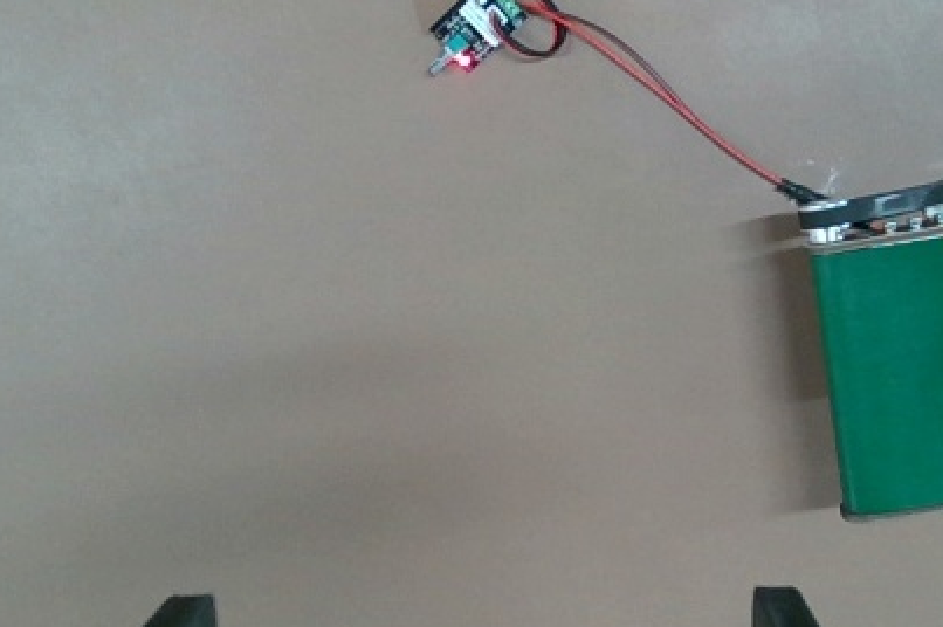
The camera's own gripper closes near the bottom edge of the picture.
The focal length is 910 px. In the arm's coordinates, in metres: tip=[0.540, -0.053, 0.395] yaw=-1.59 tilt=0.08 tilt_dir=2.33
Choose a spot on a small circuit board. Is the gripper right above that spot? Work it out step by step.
Small circuit board: pixel (485, 15)
Spot straight below the gripper: (567, 277)
Offset right in the picture ≈ -0.045 m
Offset up in the picture ≈ 0.159 m
Picture right, in the arm's axes = (cos(yaw), sin(yaw)) = (cos(-1.59), sin(-1.59)) = (-0.019, -1.000)
Picture up, in the arm's axes = (-sin(yaw), cos(yaw)) = (1.000, -0.019)
Move = offset right · picture right + offset up · picture up = -0.045 · (-0.019, -1.000) + 0.159 · (1.000, -0.019) = (0.160, 0.042) m
Target = tip + move = (0.540, -0.053) + (0.160, 0.042) = (0.700, -0.011) m
Length of the move = √(0.160² + 0.042²) = 0.165 m
Lined up (within 0.02 m)? 0.165 ≥ 0.02, so no
